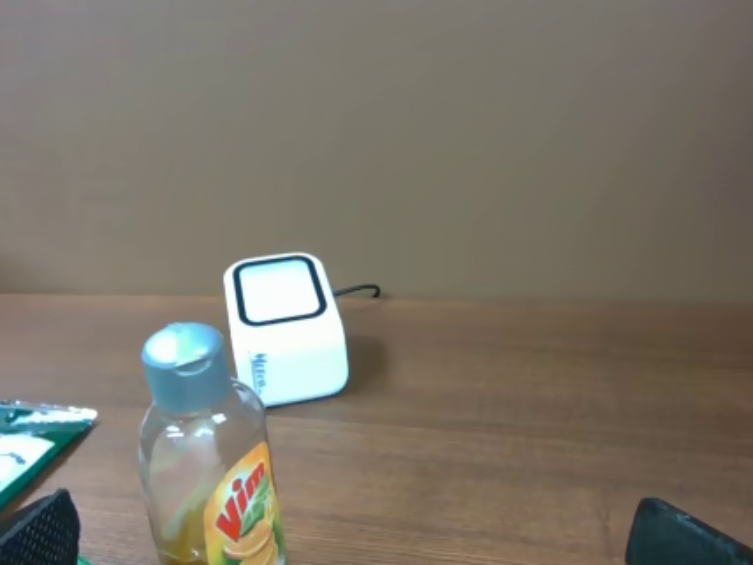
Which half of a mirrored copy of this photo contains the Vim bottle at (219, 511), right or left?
Right

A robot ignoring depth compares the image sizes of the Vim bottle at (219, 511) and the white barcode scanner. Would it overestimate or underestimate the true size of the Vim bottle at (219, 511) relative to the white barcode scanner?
Overestimate

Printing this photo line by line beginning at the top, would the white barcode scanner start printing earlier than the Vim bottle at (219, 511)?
Yes

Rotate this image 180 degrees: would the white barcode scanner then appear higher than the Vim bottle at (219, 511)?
No

